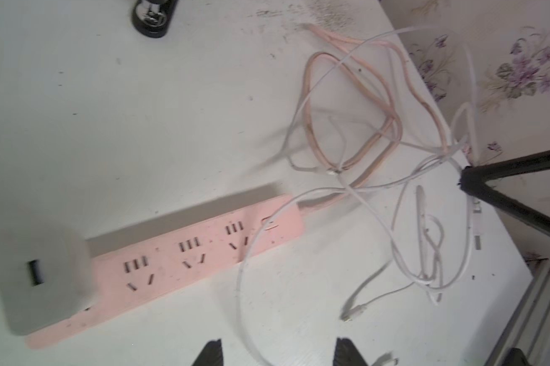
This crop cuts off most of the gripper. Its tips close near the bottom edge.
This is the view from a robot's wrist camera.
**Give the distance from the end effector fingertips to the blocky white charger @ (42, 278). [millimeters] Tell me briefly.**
Estimated at 138 millimeters.

